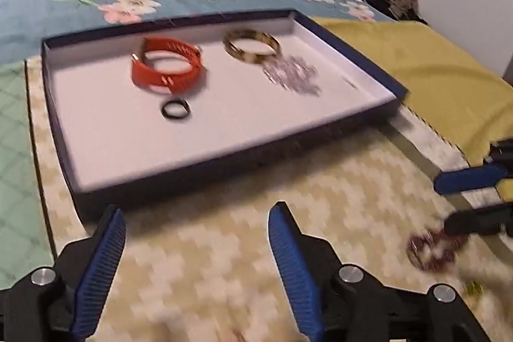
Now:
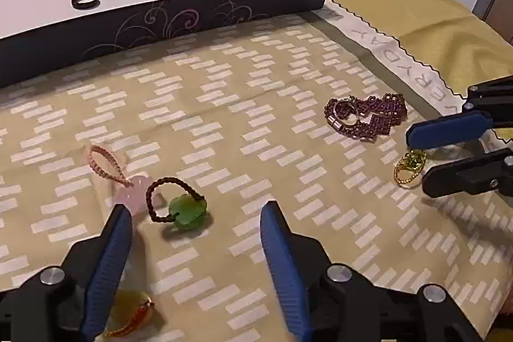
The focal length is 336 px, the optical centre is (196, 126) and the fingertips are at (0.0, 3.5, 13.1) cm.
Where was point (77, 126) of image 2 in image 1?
[196, 277]
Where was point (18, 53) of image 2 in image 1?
[124, 192]
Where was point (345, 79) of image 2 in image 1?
[422, 209]
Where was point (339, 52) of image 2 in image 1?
[416, 175]
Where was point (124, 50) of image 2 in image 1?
[227, 180]
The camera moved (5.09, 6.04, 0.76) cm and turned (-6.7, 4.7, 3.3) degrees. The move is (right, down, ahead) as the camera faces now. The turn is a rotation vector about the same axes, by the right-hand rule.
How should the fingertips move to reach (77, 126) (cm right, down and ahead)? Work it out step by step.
In image 1: (196, 277)
Lens distortion: too large to triangulate
Estimated depth: about 16.4 cm
Right of the camera: about -6.1 cm
Down from the camera: about 0.0 cm
From the fingertips = (right, down, depth) - fingertips = (-6.1, 0.0, 16.4) - (0.0, 3.5, 13.1) = (-6.1, -3.5, 3.3) cm
Between the fingers? no
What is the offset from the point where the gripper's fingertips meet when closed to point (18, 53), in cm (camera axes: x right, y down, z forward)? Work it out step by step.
In image 1: (124, 192)
Lens distortion: too large to triangulate
Estimated depth: about 16.9 cm
Right of the camera: about -10.1 cm
Down from the camera: about -4.1 cm
From the fingertips = (right, down, depth) - fingertips = (-10.1, -4.1, 16.9) - (0.0, 3.5, 13.1) = (-10.1, -7.6, 3.8) cm
Between the fingers? no
